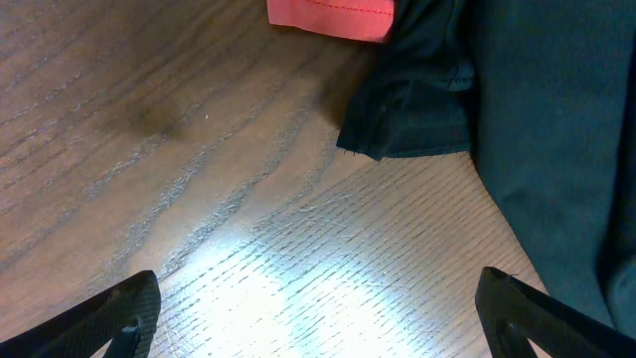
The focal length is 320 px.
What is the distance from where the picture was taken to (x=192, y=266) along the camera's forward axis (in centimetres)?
16.4

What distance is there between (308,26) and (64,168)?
0.127 m

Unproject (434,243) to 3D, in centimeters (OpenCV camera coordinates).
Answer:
(7.0, 3.8, 18.7)

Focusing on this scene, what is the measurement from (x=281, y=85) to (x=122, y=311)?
0.112 m

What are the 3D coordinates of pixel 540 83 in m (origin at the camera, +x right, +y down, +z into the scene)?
(0.105, -0.044, 0.149)

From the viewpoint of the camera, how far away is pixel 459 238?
0.190 m

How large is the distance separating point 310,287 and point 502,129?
0.423 ft

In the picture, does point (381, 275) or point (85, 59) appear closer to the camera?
point (85, 59)

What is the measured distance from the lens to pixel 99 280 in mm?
157

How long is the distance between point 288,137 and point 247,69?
3.7 centimetres

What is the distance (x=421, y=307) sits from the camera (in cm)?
19.5

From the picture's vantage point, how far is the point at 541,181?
0.179 meters

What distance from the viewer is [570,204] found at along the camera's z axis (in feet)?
0.615

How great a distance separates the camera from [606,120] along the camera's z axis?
0.167 meters

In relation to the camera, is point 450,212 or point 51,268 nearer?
point 51,268

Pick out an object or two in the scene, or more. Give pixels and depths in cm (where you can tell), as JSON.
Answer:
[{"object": "dark garment", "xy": [538, 118], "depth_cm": 15.8}, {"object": "coral-red garment", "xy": [333, 15]}]

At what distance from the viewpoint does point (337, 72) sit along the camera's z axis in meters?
0.158
